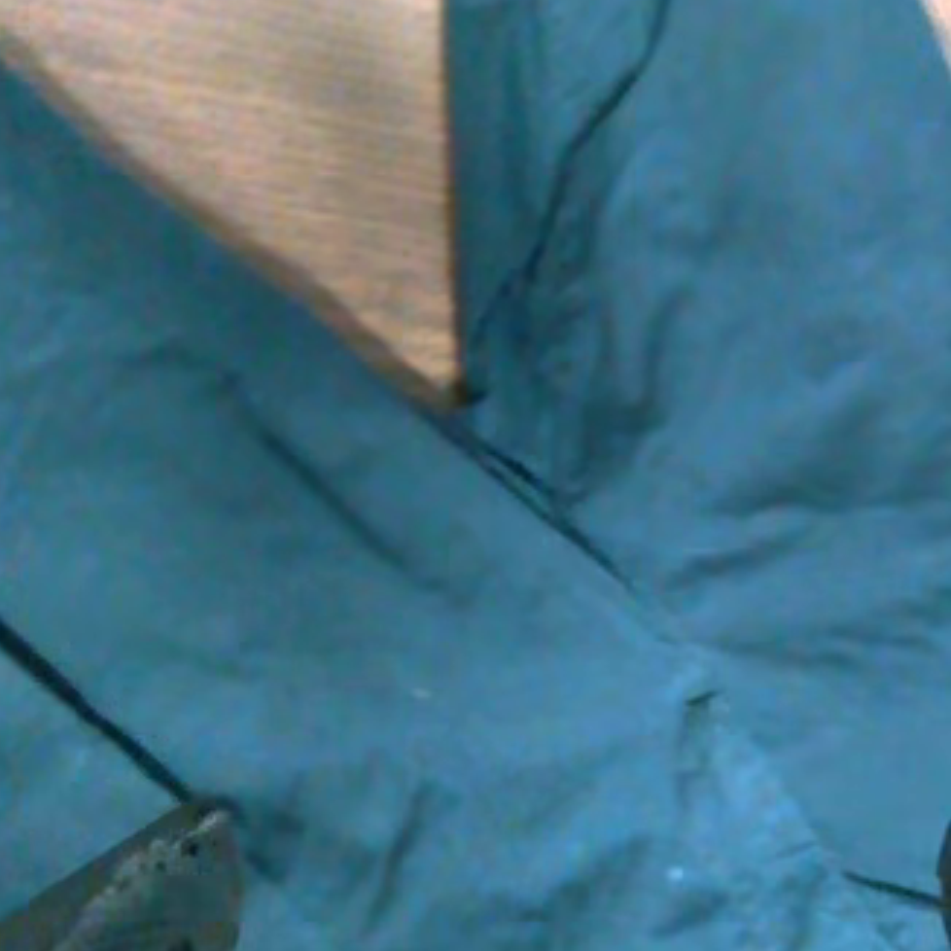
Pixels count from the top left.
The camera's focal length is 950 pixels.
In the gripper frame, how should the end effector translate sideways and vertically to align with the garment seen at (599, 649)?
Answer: Shift 1 millimeter right and 99 millimeters down.
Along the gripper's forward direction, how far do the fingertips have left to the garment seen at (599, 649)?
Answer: Estimated 182 millimeters.
